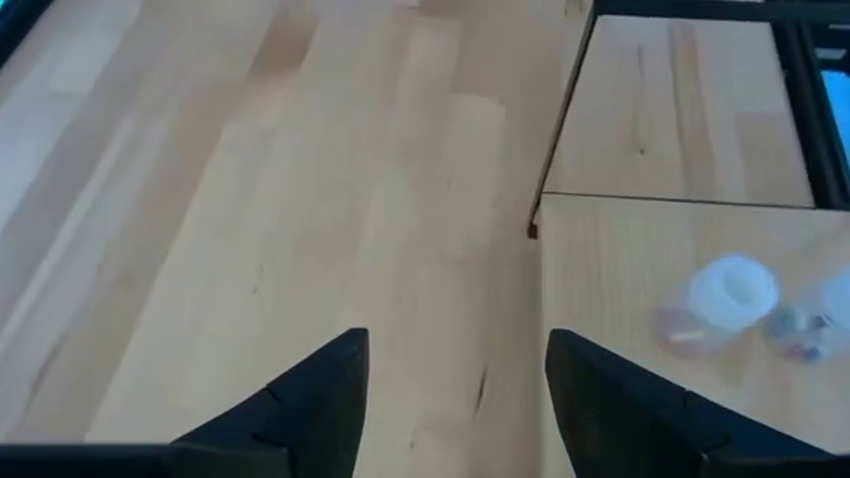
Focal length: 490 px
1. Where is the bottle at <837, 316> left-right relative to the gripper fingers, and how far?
7.5 in to the right
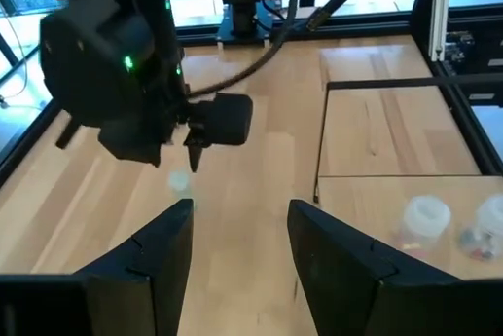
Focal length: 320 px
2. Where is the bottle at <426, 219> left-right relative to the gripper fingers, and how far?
6.8 in to the right
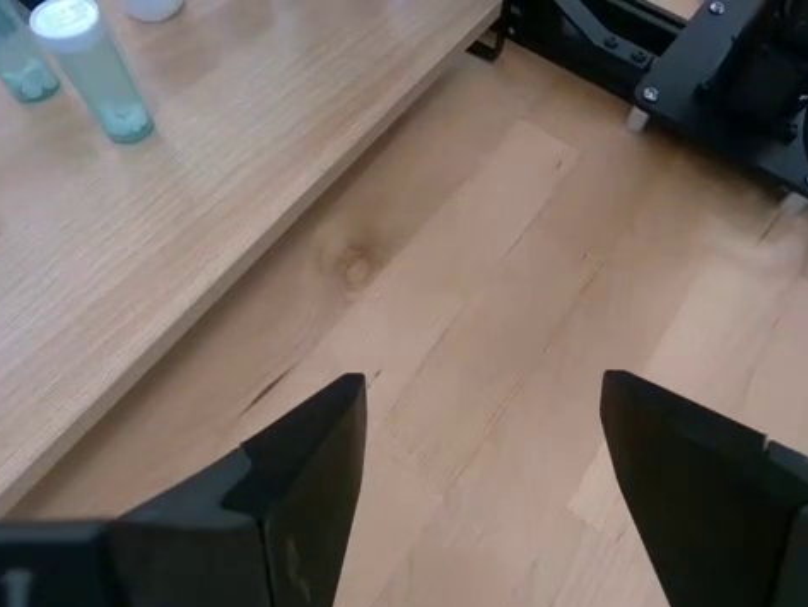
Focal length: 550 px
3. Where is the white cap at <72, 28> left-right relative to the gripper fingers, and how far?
6.3 in to the left
